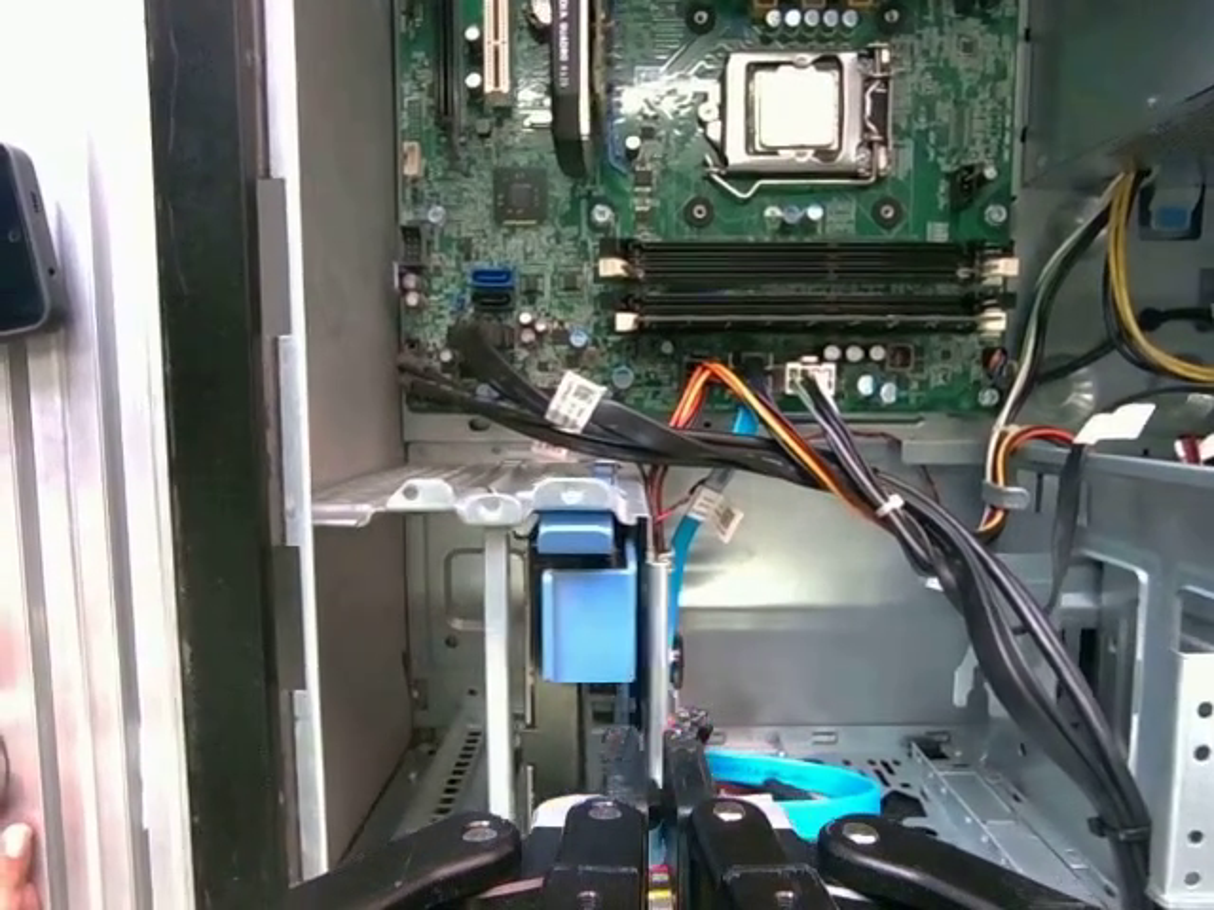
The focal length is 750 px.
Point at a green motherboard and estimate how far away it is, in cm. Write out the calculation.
Location: (490, 203)
Opposite edges: (401, 208), (1010, 208)
Apparent size = 1010 - 401 = 609 px
Real size: about 24.4 cm
Distance = focal length * real size / apparent size = 750 * 24.4 / 609 = 30.0 cm
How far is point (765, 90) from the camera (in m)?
0.291
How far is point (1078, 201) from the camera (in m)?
0.306
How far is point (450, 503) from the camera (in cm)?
16.9
